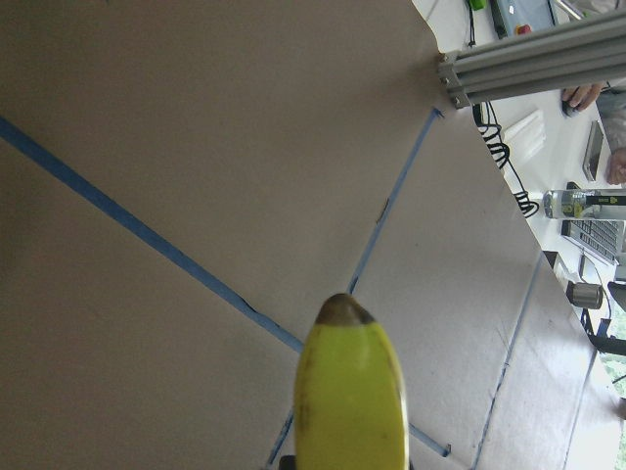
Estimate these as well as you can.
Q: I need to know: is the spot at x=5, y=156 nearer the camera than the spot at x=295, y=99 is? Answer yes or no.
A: Yes.
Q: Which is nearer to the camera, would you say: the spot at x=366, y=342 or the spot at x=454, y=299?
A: The spot at x=366, y=342.
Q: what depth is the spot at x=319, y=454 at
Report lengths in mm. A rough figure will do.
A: Approximately 126 millimeters.
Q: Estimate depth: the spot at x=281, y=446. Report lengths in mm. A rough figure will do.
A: Approximately 423 millimeters.
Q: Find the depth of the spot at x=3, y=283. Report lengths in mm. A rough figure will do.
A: Approximately 271 millimeters.
